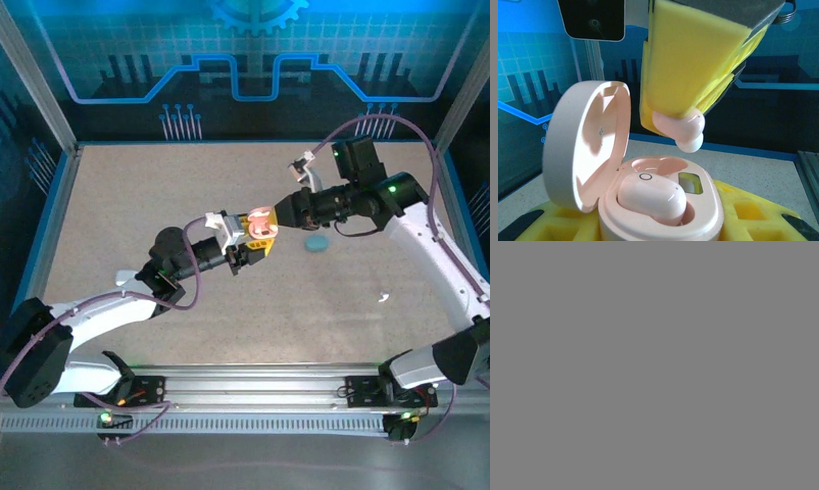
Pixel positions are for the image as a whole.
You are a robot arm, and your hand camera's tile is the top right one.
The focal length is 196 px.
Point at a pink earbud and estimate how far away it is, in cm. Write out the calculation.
Location: (681, 131)
Edge pixels: (662, 132), (703, 130)
Size in the image = √((703 - 662)² + (132 - 130)²) = 41 px
Physical size ≈ 1.7 cm
Distance from the camera = focal length × physical size / size in the image = 196 × 1.7 / 41 = 8.1 cm
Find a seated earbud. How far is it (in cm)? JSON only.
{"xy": [651, 196], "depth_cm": 5.6}
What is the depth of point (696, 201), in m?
0.061
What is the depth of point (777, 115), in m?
0.599
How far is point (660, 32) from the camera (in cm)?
6.5
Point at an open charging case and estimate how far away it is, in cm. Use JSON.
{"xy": [711, 203], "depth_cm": 6.0}
